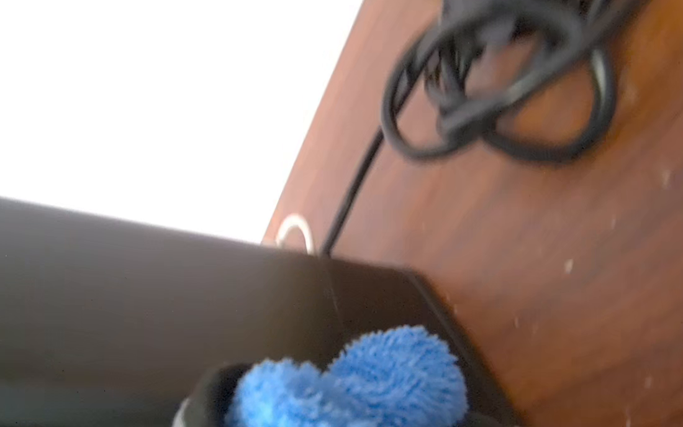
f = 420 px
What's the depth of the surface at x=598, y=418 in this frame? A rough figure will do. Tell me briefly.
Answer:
Roughly 12 cm from the viewpoint.
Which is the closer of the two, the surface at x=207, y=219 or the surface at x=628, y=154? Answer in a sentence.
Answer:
It's the surface at x=628, y=154.
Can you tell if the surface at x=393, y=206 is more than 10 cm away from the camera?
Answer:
Yes.
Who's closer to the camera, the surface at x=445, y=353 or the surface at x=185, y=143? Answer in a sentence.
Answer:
The surface at x=445, y=353 sits closer.
